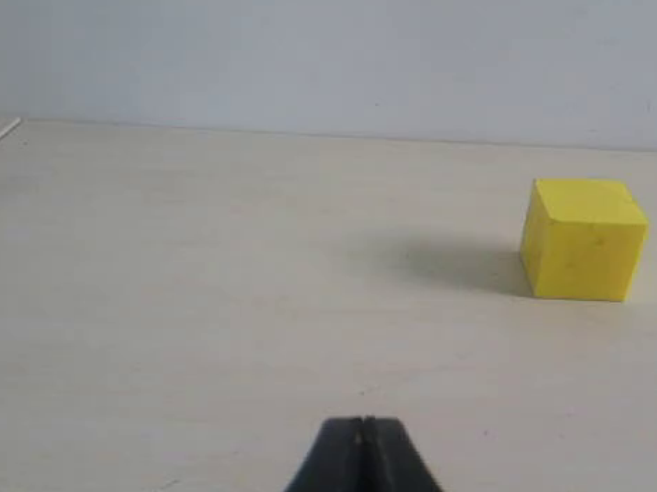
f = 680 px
the cube at 583,240_width	8.2 cm.
the cube at 583,240 camera range	42.7 cm.
